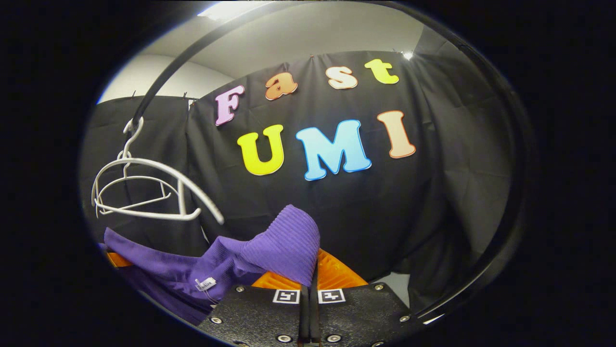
In terms of distance to the camera, which is greater: pixel (241, 207) or pixel (363, 203)? Answer: pixel (241, 207)
Estimate, in the real 3D scene, the distance from pixel (208, 221) to pixel (400, 95). Report lengths in centimeters. Answer: 167.1
Quick one: depth of pixel (400, 95)? Report lengths in centimeters. Answer: 73.3
Looking at this photo, what's the depth of pixel (321, 148)? Report lengths in centimeters. Answer: 84.2
I want the depth gap: how far behind pixel (304, 143) is pixel (230, 85)? Report lengths in centimeters. Answer: 14.2
depth of pixel (208, 221)
Report lengths in centimeters. Answer: 92.4
